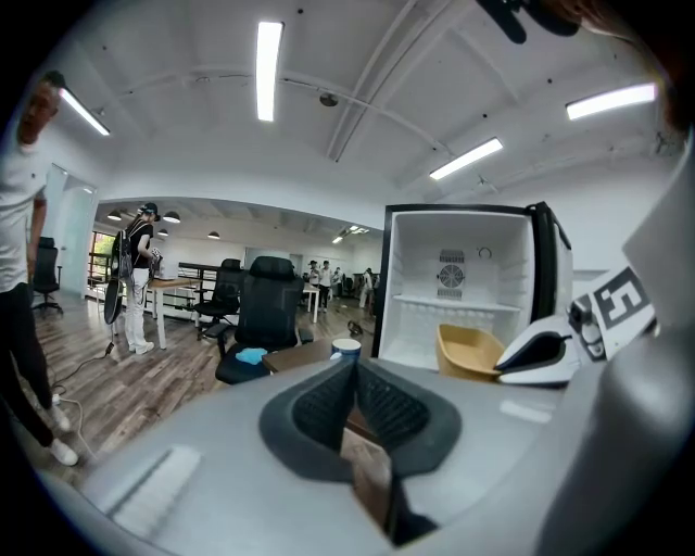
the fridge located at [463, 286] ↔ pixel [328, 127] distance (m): 3.15
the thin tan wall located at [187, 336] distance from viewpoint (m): No thin tan wall in view.
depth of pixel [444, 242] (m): 0.55
